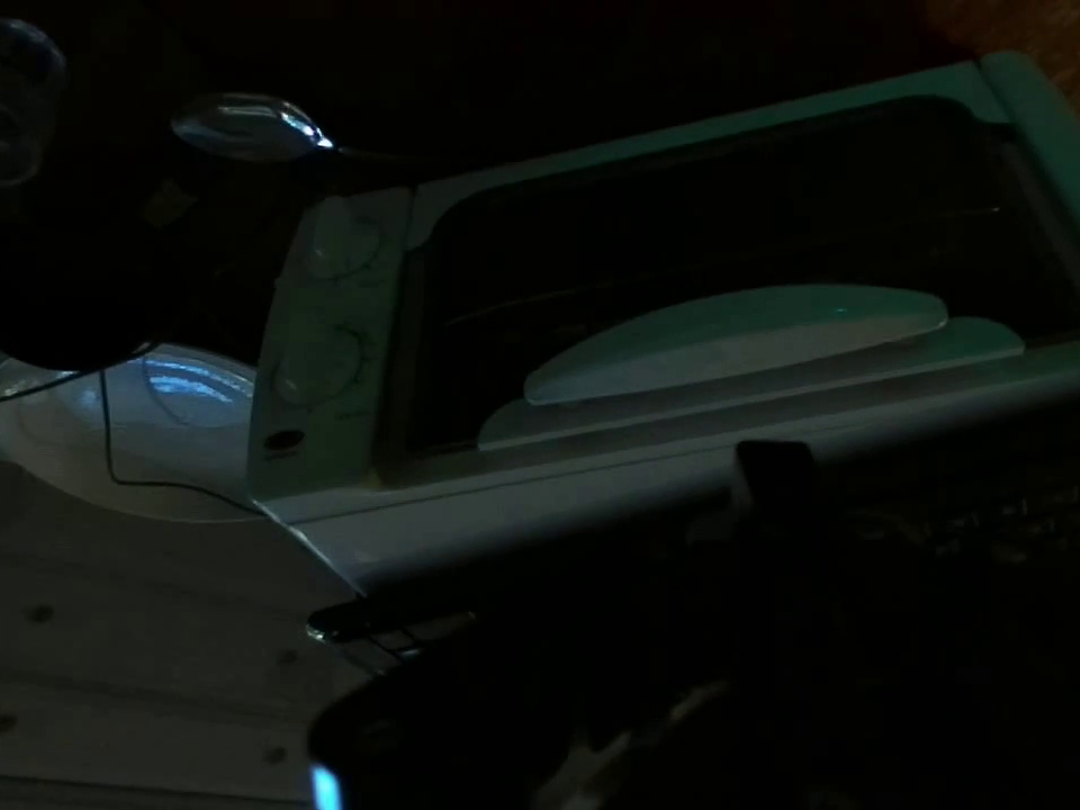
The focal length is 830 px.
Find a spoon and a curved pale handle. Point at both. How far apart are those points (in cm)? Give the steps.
Spoon: pixel (250, 127), depth ≈ 39.8 cm
Curved pale handle: pixel (750, 330), depth ≈ 26.8 cm
Offset across the image ≈ 24.6 cm
Depth offset = 39.8 − 26.8 = 13.0 cm
Distance = √(offset across the image² + depth offset²) = √(24.6² + 13.0²) = 27.8 cm
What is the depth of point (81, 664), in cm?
143.3
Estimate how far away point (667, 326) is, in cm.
27.6
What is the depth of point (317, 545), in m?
0.349
